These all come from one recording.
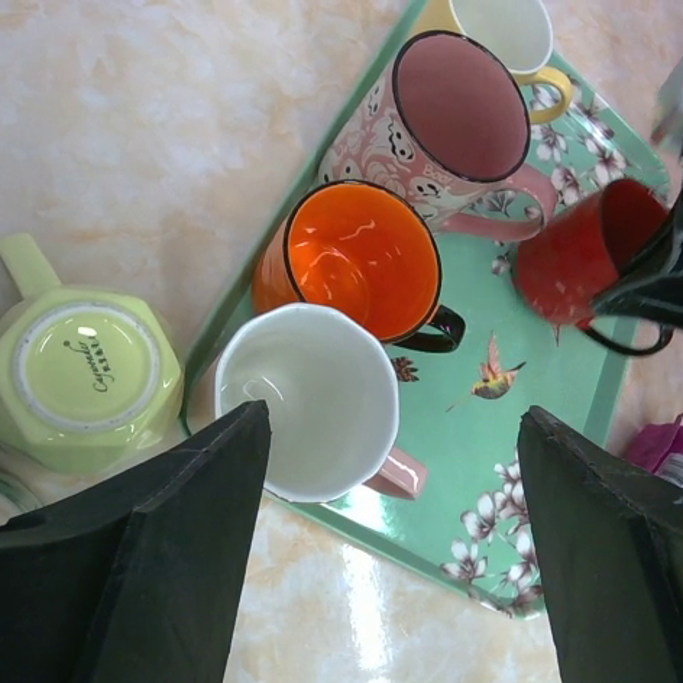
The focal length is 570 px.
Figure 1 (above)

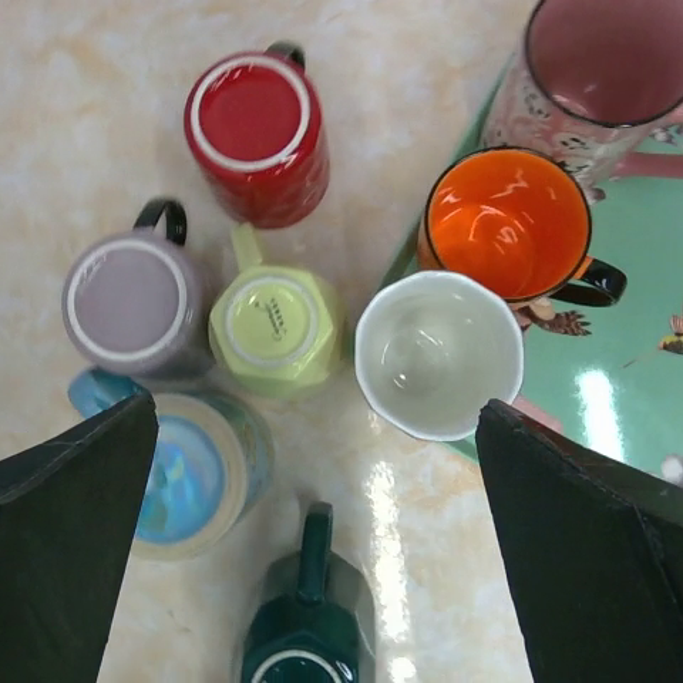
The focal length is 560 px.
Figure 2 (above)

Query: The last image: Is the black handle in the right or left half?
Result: Left
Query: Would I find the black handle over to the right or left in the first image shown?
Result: Right
